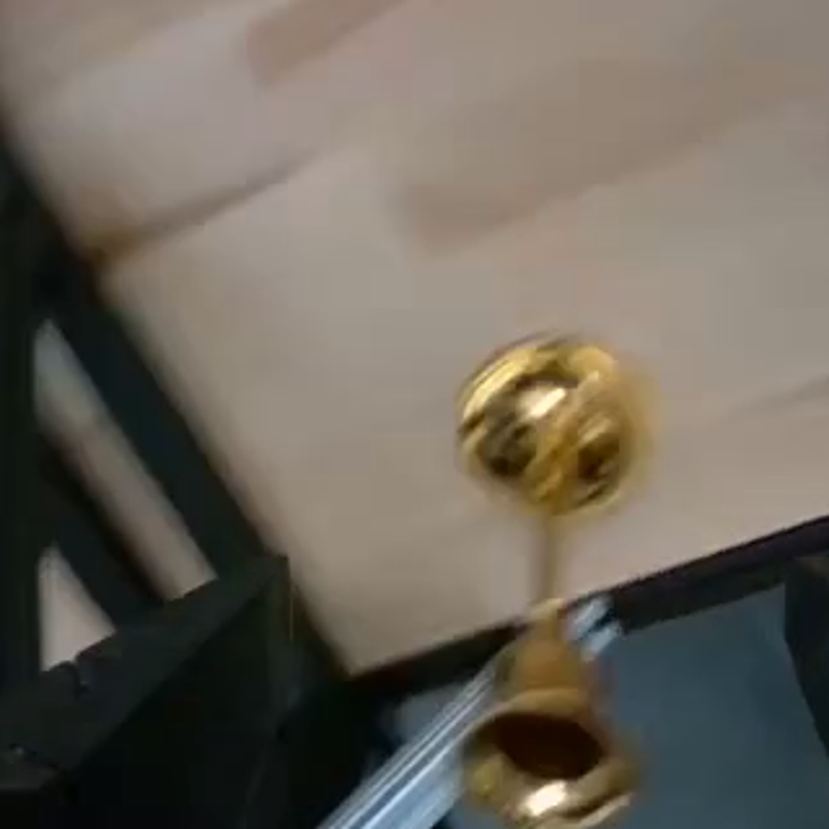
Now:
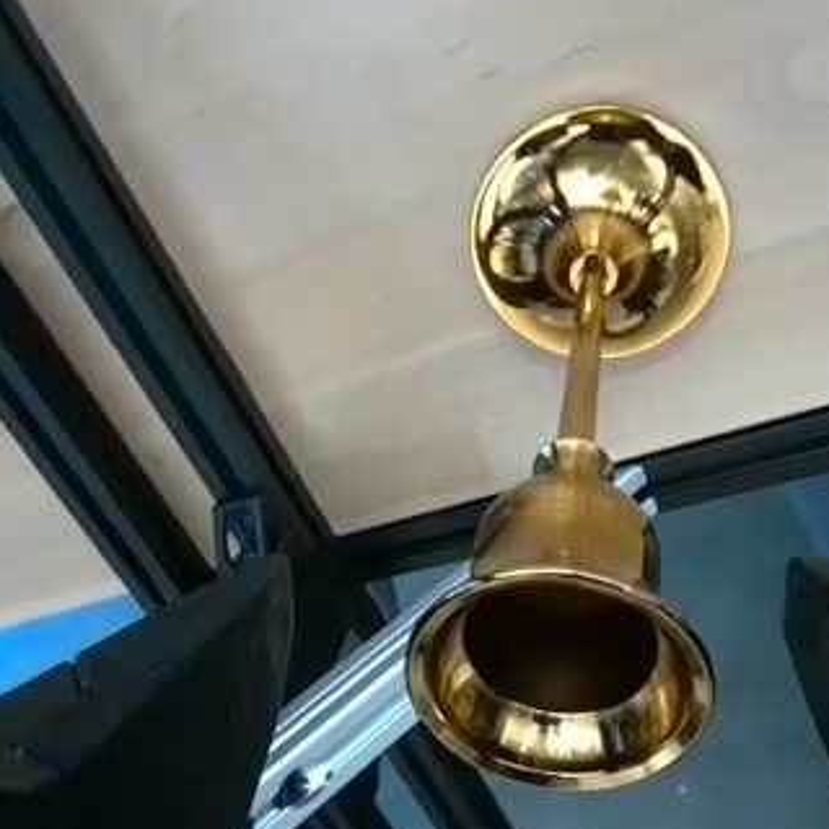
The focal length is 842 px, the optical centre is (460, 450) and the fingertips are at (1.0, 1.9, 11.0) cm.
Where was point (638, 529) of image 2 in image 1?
[590, 668]
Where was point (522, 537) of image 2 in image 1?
[514, 682]
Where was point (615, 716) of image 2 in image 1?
[579, 786]
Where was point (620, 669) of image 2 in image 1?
[581, 757]
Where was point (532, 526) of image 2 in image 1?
[520, 674]
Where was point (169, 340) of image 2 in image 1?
[220, 522]
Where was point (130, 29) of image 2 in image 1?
[197, 301]
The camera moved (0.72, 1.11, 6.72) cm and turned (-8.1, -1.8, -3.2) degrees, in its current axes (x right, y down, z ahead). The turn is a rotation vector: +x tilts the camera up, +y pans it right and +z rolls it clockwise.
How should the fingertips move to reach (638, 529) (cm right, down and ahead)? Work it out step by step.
In image 1: (590, 668)
Lens distortion: small
With the camera's turn undone = (590, 668) rotated by (8.1, 1.8, 3.2) degrees = (605, 553)
Disparity in x = 605 - 638 = -33 px
Pixels from centre = 605 - 460 = 145 px
Depth = (focal length * move right - pixels from centre * move ahead) / disparity = (842 * 0.72 - 145 * 6.72) / (-33) = (606.24 - 974.4) / (-33) = -368.16 / (-33) = 11.2 cm
Right of the camera = (x - centre x) * depth / focal length = (638 - 460) * 11.2 / 842 = 2.4 cm
Down from the camera = (y - centre y) * depth / focal length = (529 - 450) * 11.2 / 842 = 1.1 cm
Offset = (right, down, depth) - fingertips = (2.4, 1.1, 11.2) - (1.0, 1.9, 11.0) = (1.4, -0.8, 0.2) cm
Between the fingers? maybe
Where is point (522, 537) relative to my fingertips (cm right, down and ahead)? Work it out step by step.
In image 1: (514, 682)
Lens distortion: small, but there's too little parallax to triangulate reliably
Estimated depth ~ 9.7 cm
Right of the camera = (x - centre x) * depth / focal length = (522 - 460) * 9.7 / 842 = 0.7 cm
Down from the camera = (y - centre y) * depth / focal length = (537 - 450) * 9.7 / 842 = 1.0 cm
Offset = (right, down, depth) - fingertips = (0.7, 1.0, 9.7) - (1.0, 1.9, 11.0) = (-0.3, -0.9, -1.3) cm
Between the fingers? maybe
